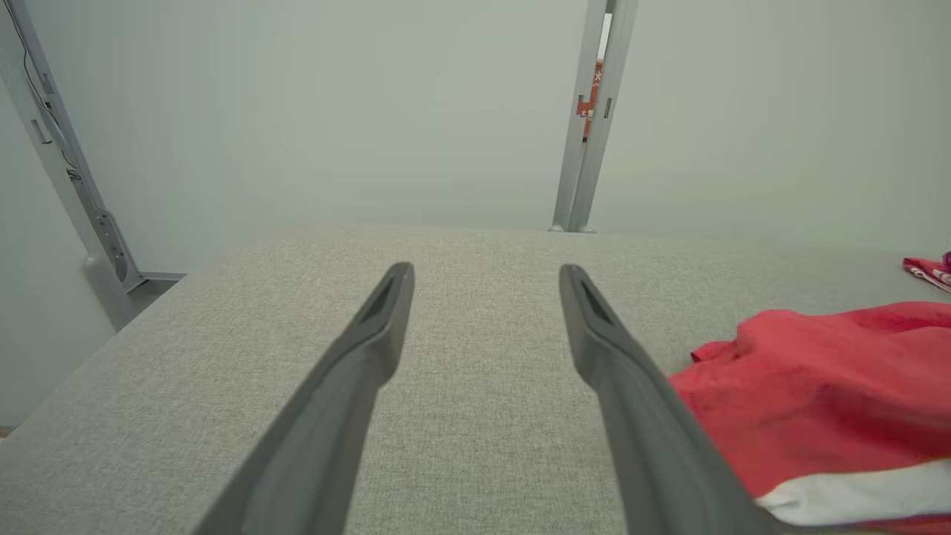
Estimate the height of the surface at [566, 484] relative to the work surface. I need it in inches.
0 in

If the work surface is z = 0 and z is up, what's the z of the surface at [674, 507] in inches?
6 in

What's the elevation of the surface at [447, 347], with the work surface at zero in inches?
0 in

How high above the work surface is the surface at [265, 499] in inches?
6 in

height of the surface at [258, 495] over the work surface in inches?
6 in

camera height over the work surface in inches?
8 in

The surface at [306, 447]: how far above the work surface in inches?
6 in

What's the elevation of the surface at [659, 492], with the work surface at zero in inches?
6 in

